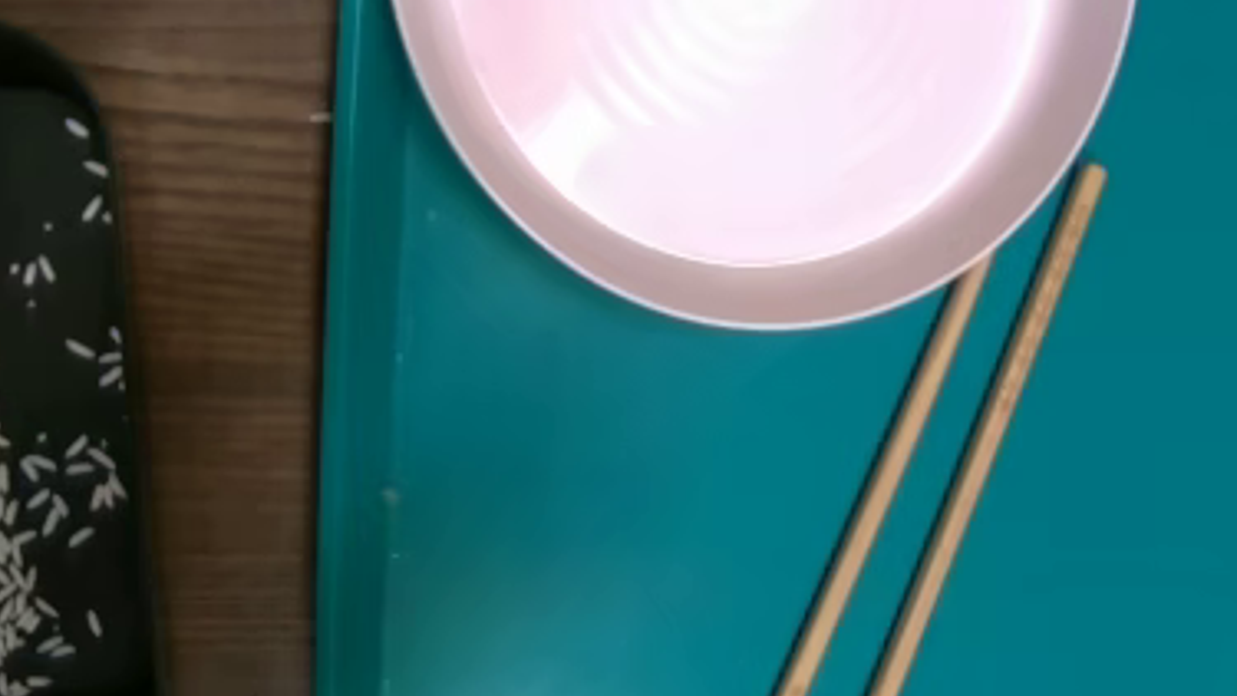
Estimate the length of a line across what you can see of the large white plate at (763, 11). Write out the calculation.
True size ≈ 17.4 cm
Opposite edges: (417, 67), (1116, 67)
Size in the image = 1116 − 417 = 699 px
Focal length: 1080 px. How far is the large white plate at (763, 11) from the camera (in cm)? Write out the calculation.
Distance from the camera = focal length × true size / size in the image = 1080 × 17.4 / 699 = 26.9 cm
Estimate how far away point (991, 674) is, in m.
0.321
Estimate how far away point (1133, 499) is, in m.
0.321
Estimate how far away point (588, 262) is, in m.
0.256
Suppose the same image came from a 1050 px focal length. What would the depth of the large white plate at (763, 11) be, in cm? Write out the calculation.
Distance from the camera = focal length × true size / size in the image = 1050 × 17.4 / 699 = 26.1 cm
